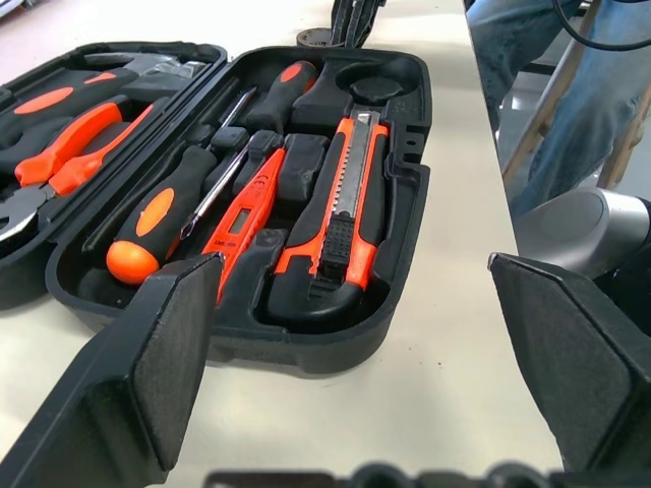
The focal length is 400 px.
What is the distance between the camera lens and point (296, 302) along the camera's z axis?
14.0 centimetres

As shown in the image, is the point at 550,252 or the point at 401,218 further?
the point at 550,252

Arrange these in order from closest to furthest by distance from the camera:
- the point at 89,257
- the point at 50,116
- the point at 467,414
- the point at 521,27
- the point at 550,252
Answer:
1. the point at 467,414
2. the point at 89,257
3. the point at 50,116
4. the point at 550,252
5. the point at 521,27

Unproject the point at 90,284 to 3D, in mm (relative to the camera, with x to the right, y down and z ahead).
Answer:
(-95, 16, 162)

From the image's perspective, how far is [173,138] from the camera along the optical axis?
8.73 inches

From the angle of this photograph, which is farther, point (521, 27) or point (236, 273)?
point (521, 27)

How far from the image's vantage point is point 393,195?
18.3cm

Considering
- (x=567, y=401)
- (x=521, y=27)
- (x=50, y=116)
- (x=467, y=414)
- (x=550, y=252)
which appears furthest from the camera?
(x=521, y=27)

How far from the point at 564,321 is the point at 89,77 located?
332mm

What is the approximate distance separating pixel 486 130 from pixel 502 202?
0.07 metres

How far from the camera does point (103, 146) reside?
226 millimetres

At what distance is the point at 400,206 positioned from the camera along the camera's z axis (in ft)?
0.58

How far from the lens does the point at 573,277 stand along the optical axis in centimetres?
7.8

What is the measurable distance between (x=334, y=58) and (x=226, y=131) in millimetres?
114

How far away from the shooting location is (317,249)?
16.0 cm

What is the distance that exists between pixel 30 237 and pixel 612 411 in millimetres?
214

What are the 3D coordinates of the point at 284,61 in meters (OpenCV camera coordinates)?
(-0.030, -0.136, 0.295)

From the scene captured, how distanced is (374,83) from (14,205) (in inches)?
8.78

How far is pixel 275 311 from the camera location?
0.14 meters

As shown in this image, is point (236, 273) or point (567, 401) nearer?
point (567, 401)

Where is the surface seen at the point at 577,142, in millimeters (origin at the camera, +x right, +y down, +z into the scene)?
(541, -221, 851)

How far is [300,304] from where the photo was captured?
139 millimetres
